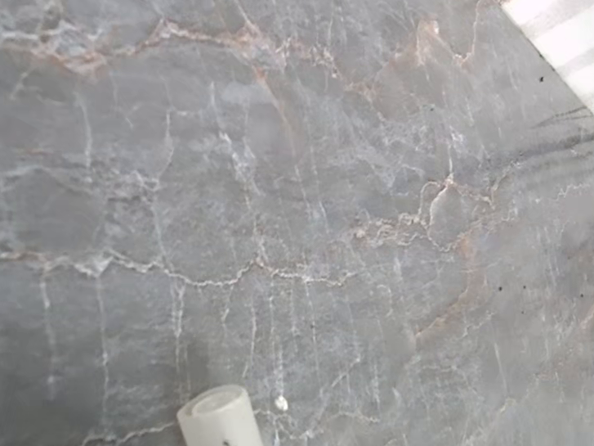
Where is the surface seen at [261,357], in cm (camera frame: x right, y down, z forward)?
(-0.9, 3.1, 13.4)

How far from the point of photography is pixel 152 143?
11.8cm

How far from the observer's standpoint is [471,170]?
0.273 m

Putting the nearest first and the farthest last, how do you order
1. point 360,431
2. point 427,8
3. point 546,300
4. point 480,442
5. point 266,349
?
point 266,349
point 360,431
point 480,442
point 427,8
point 546,300

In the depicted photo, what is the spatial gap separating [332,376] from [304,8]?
105mm

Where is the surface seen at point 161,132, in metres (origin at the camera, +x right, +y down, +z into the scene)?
(-0.031, -0.018, 0.121)

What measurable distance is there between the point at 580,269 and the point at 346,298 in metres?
0.291

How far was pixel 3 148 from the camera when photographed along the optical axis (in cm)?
9.0

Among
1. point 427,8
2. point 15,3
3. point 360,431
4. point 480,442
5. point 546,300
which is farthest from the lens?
point 546,300

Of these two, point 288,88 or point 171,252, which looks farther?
point 288,88

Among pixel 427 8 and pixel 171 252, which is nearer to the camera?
pixel 171 252

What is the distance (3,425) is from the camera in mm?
80

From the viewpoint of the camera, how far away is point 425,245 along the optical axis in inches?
8.66

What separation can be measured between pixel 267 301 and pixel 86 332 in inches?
2.12

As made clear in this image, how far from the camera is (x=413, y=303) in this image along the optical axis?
0.204 meters

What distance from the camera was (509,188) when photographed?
12.31 inches

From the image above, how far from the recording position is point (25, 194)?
0.302 feet

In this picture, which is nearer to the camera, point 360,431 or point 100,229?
point 100,229

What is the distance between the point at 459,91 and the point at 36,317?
0.769 ft

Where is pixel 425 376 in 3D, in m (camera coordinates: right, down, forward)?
(0.045, 0.052, 0.201)

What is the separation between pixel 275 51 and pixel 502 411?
181mm

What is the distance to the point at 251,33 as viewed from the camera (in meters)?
0.155

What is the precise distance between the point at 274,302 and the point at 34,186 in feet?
0.224
